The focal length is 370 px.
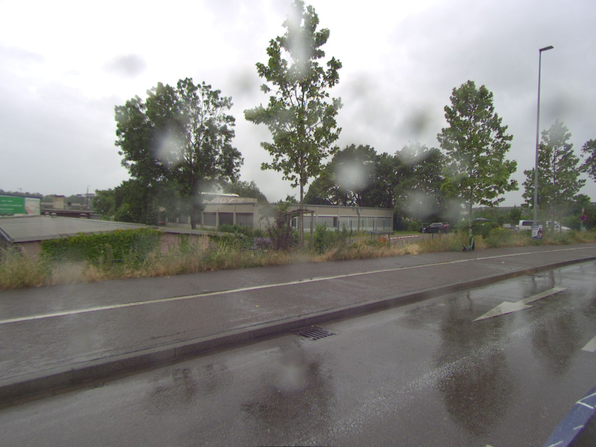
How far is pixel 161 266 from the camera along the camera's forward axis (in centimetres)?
842

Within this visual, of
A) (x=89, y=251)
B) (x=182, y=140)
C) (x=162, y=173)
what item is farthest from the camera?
(x=182, y=140)

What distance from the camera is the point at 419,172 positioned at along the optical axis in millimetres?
62953

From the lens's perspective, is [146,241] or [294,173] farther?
[146,241]

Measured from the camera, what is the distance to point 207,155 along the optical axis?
3547 centimetres

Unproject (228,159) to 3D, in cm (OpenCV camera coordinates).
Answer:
(-730, -638, 3840)

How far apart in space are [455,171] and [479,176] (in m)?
1.36

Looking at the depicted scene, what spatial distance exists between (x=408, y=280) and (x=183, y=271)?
5260mm

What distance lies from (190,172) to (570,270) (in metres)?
29.8

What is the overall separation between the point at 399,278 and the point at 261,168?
5765 millimetres

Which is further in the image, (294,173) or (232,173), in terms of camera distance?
(232,173)

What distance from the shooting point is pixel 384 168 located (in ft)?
229

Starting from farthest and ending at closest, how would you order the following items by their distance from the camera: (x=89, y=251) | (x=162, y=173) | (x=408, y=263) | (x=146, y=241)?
(x=162, y=173) > (x=146, y=241) > (x=89, y=251) > (x=408, y=263)

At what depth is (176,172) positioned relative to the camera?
32438mm

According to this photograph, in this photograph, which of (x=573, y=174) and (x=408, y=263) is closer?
(x=408, y=263)

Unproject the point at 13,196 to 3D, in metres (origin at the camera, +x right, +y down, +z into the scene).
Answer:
(-35.30, -3.18, 45.29)

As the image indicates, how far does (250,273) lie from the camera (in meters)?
8.67

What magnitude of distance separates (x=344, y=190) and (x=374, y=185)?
23.8 feet

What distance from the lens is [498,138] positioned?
782 inches

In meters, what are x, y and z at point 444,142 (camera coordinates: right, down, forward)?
(8.10, -4.32, 20.49)

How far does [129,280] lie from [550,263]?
13813mm

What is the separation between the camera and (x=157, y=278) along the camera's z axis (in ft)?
25.4

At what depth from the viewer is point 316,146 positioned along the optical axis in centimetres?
1231
